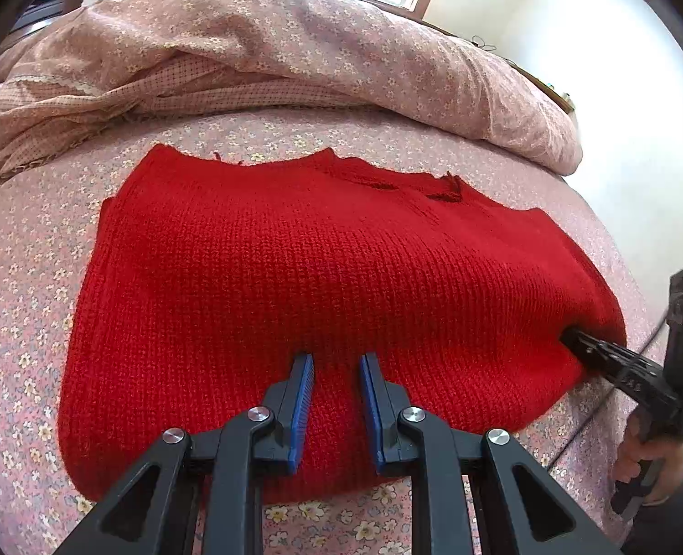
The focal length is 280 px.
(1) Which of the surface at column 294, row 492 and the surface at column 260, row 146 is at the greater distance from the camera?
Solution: the surface at column 260, row 146
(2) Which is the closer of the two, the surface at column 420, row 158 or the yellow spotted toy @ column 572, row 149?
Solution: This photo doesn't show any yellow spotted toy.
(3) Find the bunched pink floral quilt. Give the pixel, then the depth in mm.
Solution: column 290, row 52, 222 mm
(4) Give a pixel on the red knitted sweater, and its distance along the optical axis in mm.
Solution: column 328, row 284, 113 mm
